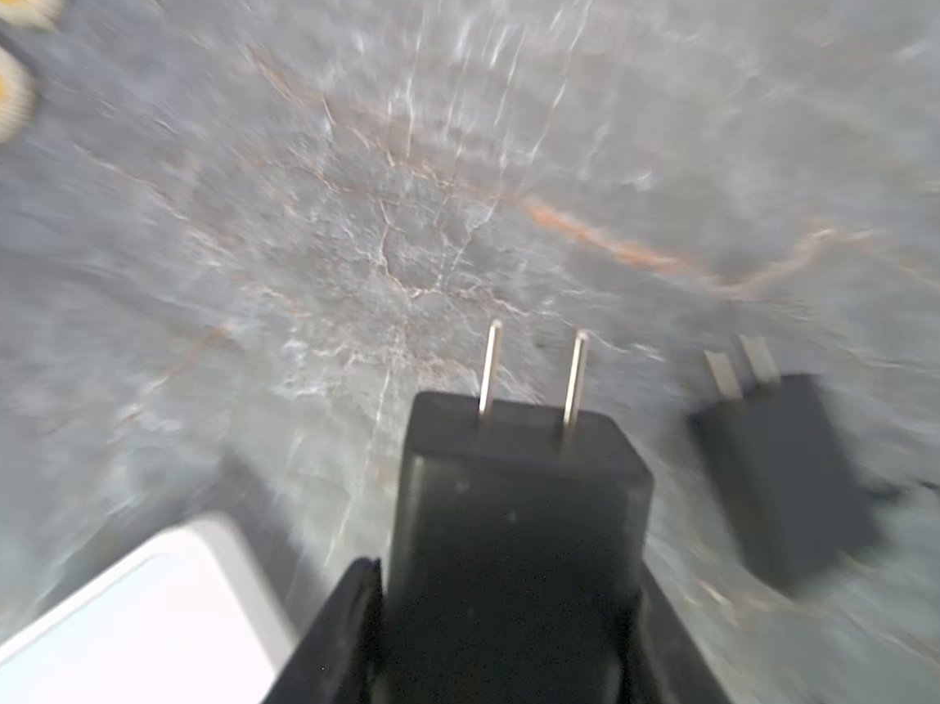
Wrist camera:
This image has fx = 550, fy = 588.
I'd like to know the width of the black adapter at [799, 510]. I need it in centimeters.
3.7 cm
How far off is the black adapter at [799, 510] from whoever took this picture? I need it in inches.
6.1 in
